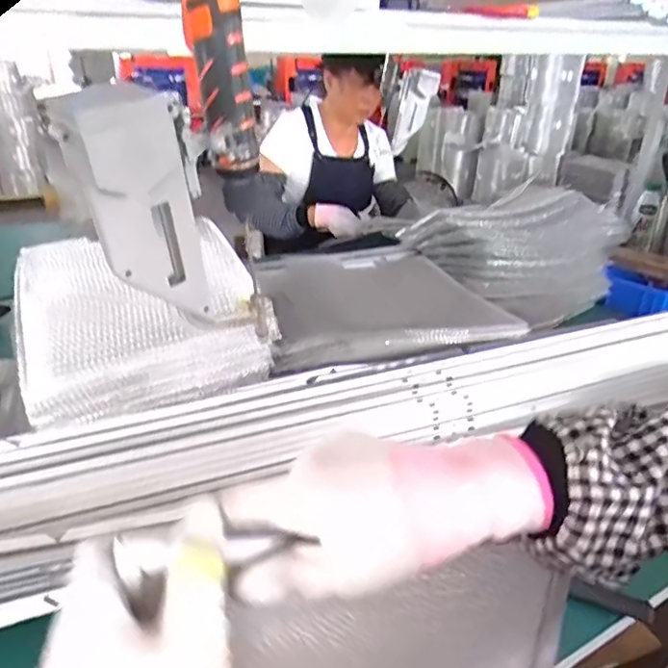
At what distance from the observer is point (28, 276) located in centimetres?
70.7

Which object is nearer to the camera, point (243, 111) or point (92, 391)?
point (243, 111)

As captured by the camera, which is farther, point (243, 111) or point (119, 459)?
point (119, 459)

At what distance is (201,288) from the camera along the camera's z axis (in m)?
0.451

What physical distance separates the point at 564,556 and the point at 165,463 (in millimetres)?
498

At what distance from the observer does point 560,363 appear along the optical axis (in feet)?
2.695

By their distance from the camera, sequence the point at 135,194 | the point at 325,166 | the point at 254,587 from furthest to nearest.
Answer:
the point at 325,166, the point at 135,194, the point at 254,587

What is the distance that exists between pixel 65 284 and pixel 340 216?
0.896 metres

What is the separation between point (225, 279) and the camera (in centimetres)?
67.6

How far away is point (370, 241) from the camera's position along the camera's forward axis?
126.9 centimetres

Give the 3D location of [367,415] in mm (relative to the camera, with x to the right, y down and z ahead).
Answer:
(42, 103, 732)

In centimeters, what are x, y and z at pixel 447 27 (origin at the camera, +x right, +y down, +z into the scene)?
(15.1, -41.1, 77.6)

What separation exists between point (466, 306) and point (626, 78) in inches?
86.03

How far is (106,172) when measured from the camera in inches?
13.84

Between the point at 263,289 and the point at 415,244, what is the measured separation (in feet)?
1.316

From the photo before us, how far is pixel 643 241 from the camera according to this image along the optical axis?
4.313ft

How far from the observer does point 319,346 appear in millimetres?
775

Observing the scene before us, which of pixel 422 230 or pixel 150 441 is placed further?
pixel 422 230

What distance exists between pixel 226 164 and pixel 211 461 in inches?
15.39

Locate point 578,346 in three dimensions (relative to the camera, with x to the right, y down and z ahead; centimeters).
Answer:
(35.0, 1.7, 83.1)

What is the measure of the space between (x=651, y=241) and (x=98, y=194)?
4.038 feet

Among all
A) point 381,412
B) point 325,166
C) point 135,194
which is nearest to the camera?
point 135,194

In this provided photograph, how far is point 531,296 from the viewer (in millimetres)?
1109
